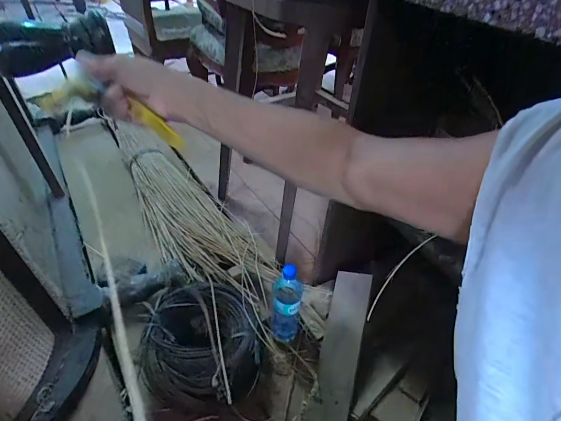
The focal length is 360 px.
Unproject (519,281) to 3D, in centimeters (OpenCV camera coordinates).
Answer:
(14.6, 4.3, 21.8)

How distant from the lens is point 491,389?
23.6 centimetres

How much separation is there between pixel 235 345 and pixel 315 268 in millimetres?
397

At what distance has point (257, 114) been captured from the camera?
401mm

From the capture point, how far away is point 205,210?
4.003 ft

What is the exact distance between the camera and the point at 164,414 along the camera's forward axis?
0.819 metres

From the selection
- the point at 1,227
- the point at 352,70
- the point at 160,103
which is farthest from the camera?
the point at 352,70

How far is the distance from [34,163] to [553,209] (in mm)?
1362

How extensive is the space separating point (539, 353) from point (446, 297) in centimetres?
69.4

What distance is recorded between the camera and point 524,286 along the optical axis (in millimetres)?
216

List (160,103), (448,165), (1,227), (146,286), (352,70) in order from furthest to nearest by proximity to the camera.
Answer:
(352,70) → (146,286) → (1,227) → (160,103) → (448,165)

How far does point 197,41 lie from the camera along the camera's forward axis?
1504 millimetres

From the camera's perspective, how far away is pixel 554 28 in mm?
371

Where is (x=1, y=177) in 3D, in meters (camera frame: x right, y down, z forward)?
(-0.785, -0.092, 1.007)

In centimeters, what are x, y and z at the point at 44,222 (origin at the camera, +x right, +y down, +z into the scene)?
(-74.5, 3.9, 112.8)

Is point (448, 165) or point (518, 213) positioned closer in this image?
point (518, 213)

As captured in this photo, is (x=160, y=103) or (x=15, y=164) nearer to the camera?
(x=160, y=103)

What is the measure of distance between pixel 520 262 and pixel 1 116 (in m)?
1.320

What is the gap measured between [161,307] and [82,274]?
0.459 meters

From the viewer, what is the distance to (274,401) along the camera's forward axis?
846 mm

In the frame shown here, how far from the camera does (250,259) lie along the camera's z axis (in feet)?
3.477

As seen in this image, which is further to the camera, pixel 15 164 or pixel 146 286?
pixel 15 164

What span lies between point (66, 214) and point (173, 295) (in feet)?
2.088
